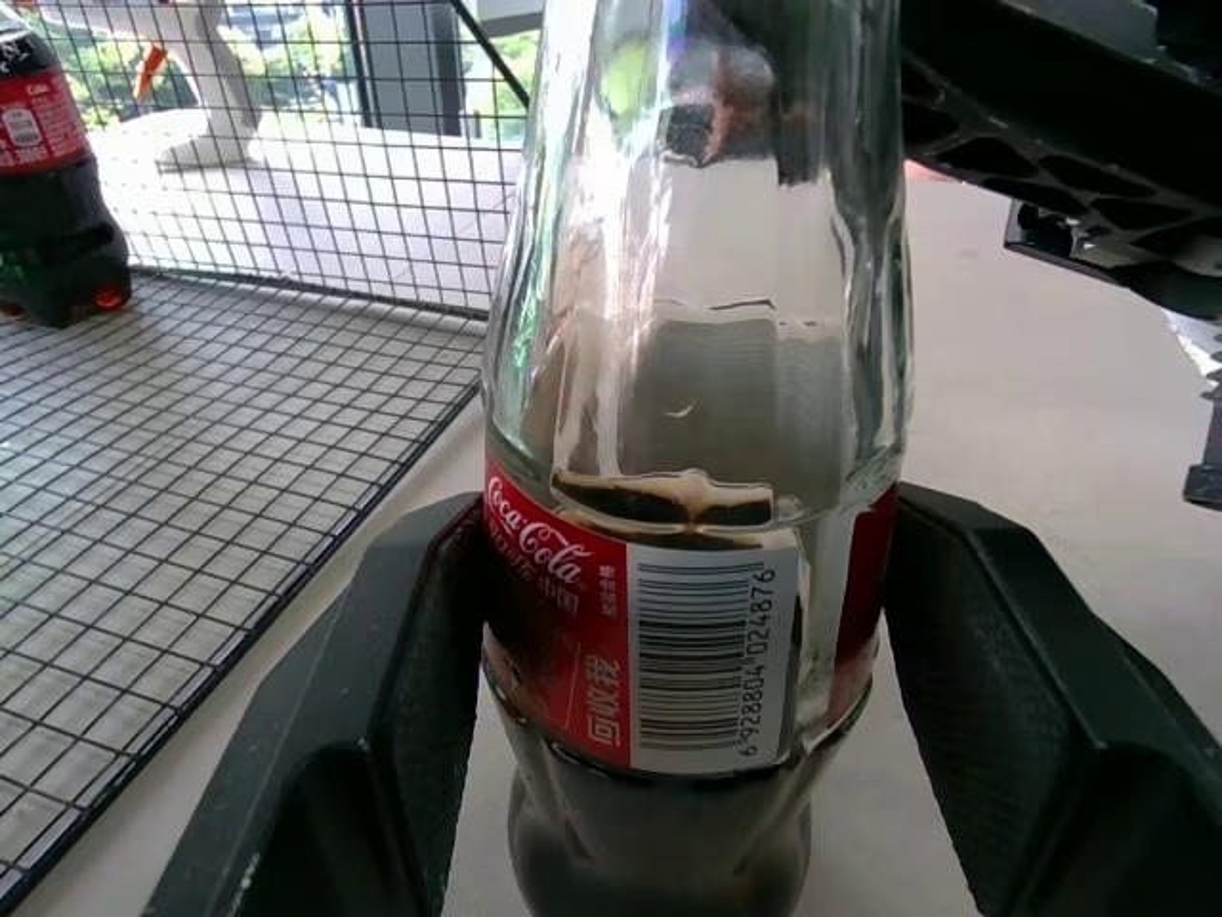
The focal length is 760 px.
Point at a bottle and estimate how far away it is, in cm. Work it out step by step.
Pixel: (669, 663)
Opposite edges: (487, 458), (900, 458)
Size in the image = 900 - 487 = 413 px
Physical size: about 4.2 cm
Depth = focal length * physical size / size in the image = 760 * 4.2 / 413 = 7.7 cm
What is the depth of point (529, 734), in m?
0.088
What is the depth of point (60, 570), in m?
0.206
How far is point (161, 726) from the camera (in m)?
0.166
